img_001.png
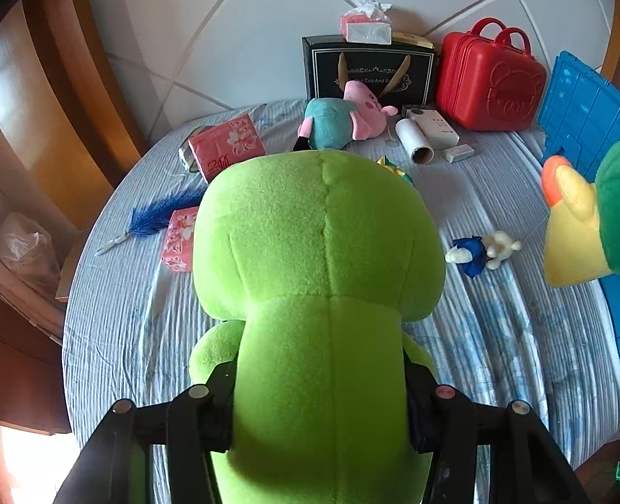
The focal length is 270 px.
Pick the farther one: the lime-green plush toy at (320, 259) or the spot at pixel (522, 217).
The spot at pixel (522, 217) is further away.
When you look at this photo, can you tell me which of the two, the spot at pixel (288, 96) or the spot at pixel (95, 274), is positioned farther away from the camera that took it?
The spot at pixel (288, 96), I'd say.
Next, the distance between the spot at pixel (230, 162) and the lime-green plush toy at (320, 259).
Somewhere around 15.5 inches.
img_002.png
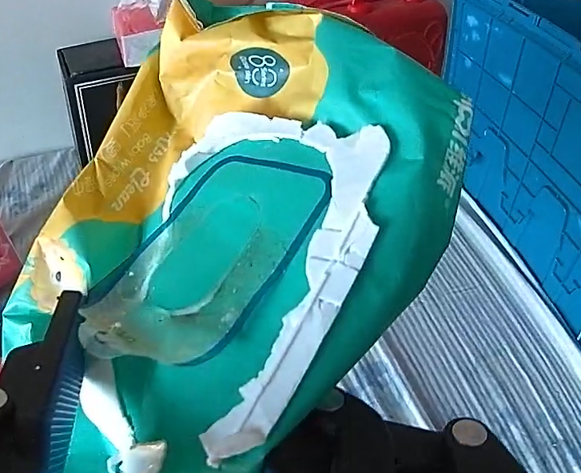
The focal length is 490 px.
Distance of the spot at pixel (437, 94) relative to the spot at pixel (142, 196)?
approx 2.8 inches
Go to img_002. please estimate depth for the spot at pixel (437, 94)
Depth: 3.7 inches.
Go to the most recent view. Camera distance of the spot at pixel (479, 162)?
Looks like 24.8 inches.
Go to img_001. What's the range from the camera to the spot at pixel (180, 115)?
24.6 inches, roughly.
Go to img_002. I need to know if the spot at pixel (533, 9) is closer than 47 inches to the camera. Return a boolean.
True
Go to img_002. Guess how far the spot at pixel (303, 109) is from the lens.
Its depth is about 3.8 inches.
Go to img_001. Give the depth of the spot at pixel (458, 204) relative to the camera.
Estimated at 15.3 inches.
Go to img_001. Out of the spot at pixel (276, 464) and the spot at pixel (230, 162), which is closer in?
The spot at pixel (276, 464) is the nearer one.
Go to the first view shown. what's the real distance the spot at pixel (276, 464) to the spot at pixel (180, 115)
My estimate is 31.6 inches.
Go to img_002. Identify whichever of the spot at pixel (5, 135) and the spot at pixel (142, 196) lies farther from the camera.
That's the spot at pixel (5, 135).
